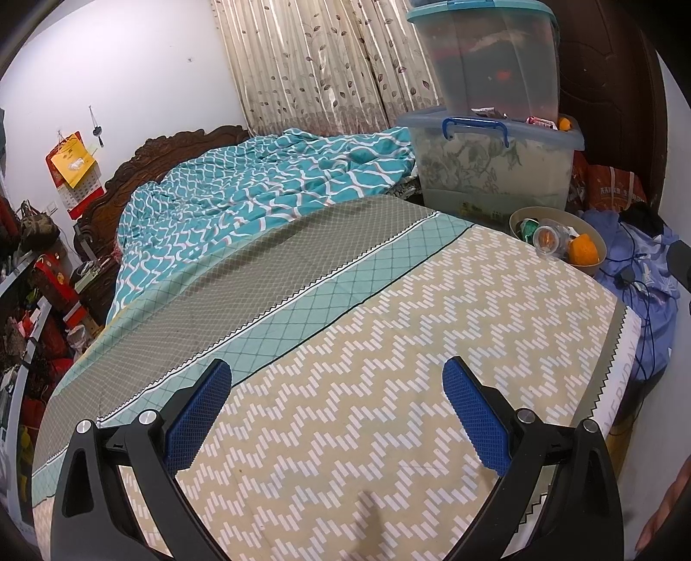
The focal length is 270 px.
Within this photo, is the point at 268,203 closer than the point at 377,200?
No

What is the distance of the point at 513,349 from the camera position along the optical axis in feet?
0.738

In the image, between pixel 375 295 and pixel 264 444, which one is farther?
pixel 375 295

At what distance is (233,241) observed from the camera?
1.909 ft

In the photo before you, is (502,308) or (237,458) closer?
(237,458)

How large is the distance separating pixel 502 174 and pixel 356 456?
588mm

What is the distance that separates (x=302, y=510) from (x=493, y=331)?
0.833ft

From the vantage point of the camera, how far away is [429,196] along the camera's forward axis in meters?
0.674

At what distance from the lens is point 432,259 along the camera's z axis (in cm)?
36.9

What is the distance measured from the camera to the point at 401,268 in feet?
1.216

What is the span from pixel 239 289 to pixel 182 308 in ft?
0.444

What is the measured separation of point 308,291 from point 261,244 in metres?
0.212

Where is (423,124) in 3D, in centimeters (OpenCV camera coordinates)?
(19.5, -38.4, 50.5)

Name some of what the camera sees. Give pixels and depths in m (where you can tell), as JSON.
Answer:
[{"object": "bed", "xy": [346, 410], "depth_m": 0.228}, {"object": "teal patterned quilt", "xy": [259, 190]}, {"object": "red calendar", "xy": [85, 200]}, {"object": "carved wooden headboard", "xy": [173, 147], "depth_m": 1.667}]

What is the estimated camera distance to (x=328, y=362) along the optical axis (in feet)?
0.908

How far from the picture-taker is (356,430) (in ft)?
0.692

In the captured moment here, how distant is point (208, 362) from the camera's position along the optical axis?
0.317 m

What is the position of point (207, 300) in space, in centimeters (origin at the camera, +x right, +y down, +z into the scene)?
(-24.1, 1.8, 44.4)
